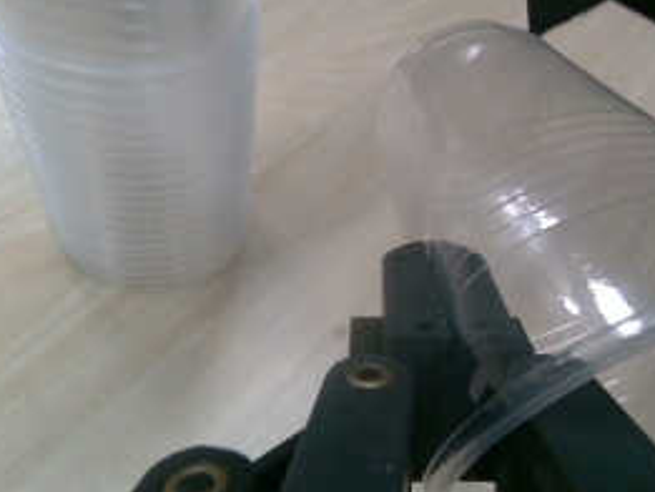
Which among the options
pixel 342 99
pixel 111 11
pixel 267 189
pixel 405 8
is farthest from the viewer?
pixel 405 8

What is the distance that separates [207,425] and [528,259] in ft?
0.425

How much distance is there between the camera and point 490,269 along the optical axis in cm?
8.5

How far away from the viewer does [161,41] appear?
132 millimetres

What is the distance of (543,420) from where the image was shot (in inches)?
2.44

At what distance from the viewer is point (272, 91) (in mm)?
284

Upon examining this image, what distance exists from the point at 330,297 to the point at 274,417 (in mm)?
52

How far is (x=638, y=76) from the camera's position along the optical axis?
14.18 inches

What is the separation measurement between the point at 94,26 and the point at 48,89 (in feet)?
0.082

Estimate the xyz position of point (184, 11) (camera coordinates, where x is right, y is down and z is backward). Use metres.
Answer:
(-0.033, -0.055, -0.131)

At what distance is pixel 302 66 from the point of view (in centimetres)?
30.1

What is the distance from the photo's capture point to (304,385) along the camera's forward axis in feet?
0.621

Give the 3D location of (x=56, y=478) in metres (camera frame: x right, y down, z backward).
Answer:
(-0.077, 0.067, -0.162)

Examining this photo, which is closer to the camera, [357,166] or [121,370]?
[121,370]

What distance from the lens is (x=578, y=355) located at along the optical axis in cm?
6.7

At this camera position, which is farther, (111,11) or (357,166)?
(357,166)

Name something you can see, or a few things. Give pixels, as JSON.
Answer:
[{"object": "cup", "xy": [601, 282]}]
